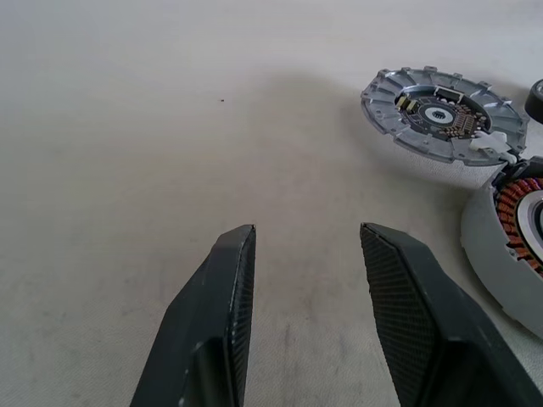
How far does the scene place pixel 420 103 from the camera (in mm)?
194

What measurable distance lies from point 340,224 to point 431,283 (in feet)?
0.298

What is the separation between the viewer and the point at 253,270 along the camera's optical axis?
4.48 inches

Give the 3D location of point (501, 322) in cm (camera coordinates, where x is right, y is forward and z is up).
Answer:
(9.3, 13.4, -4.8)

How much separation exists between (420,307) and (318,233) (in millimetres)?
89

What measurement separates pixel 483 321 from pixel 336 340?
2.76 inches

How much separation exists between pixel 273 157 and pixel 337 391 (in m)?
0.113

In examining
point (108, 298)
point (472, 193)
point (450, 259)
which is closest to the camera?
point (108, 298)

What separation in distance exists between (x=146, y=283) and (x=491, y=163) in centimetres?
16.2

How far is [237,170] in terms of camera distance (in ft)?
0.560

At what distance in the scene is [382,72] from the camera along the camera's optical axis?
20.2cm

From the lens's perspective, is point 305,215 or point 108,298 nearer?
point 108,298

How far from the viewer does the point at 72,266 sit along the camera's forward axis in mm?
131

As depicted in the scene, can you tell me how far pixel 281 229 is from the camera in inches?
5.97

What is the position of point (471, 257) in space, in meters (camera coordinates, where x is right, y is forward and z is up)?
(0.087, 0.144, -0.023)

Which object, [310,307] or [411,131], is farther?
[411,131]

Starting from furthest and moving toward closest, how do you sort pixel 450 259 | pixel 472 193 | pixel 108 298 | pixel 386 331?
1. pixel 472 193
2. pixel 450 259
3. pixel 108 298
4. pixel 386 331

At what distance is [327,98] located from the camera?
21.7cm

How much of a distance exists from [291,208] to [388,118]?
0.072 metres

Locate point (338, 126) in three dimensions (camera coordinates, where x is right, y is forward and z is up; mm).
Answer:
(40, 201, 47)

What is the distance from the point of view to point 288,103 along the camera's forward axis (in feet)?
0.688

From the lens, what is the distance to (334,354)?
121 millimetres

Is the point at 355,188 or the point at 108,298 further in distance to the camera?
the point at 355,188
